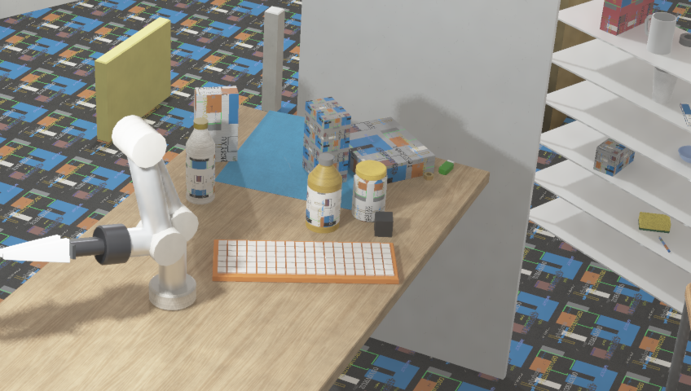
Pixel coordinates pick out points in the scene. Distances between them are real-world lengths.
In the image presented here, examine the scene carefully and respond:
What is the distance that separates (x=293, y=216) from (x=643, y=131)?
1.627 metres

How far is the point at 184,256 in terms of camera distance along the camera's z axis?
8.623 feet

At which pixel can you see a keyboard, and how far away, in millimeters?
[304, 261], 2789 millimeters

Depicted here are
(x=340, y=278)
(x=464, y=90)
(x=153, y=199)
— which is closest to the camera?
(x=153, y=199)

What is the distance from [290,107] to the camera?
16.895ft

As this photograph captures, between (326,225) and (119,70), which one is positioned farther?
(119,70)

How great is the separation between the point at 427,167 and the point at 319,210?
350 millimetres

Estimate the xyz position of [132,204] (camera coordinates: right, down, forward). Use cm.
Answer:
(-44.0, 1.9, 296.5)

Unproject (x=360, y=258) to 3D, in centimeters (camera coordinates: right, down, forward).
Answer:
(3.0, 12.4, 281.4)

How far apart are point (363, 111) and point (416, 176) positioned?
1.876 feet

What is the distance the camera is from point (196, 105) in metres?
3.054

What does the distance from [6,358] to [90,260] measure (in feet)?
1.099

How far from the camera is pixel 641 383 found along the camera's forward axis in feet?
12.746

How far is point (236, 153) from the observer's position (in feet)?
10.286

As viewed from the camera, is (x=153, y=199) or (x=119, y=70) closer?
(x=153, y=199)

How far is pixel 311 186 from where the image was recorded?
2871mm

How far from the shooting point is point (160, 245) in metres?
2.525

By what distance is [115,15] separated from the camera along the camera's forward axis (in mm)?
5746
